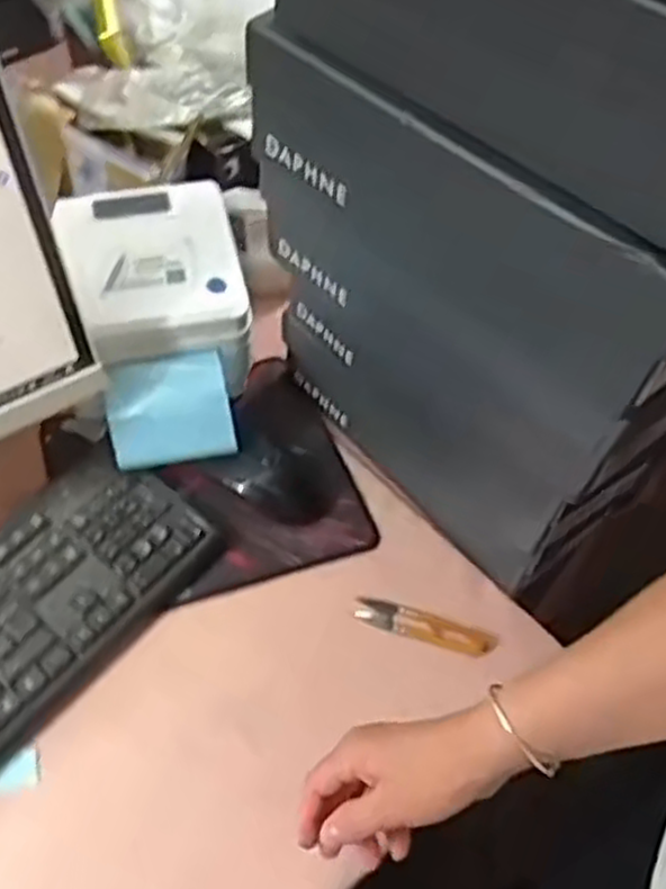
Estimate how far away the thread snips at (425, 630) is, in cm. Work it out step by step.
Endpoints: (356, 606), (495, 647)
Actual span ≈ 11.4 cm
Apparent span = √((495 − 356)² + (647 − 606)²) = 145 px
Focal length ≈ 840 px
Depth = focal length × actual span / apparent span = 840 × 11.4 / 145 = 66.0 cm
